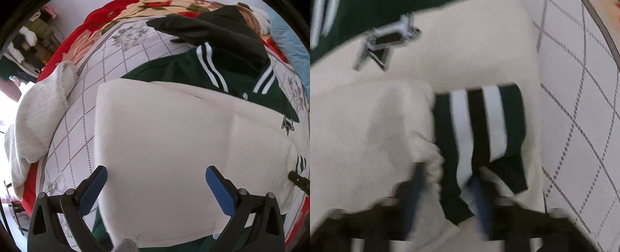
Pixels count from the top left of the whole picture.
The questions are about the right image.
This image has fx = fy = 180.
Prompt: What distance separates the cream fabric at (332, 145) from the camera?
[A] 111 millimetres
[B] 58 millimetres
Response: [A]

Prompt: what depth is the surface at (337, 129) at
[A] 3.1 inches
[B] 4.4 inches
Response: [B]

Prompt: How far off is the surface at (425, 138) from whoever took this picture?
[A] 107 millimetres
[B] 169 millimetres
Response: [A]

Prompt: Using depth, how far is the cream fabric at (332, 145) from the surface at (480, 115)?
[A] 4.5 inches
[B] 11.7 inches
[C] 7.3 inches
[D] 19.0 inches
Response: [A]

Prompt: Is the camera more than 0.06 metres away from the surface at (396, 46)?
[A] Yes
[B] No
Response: [A]

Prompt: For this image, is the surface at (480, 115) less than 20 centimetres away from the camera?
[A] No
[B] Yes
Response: [B]

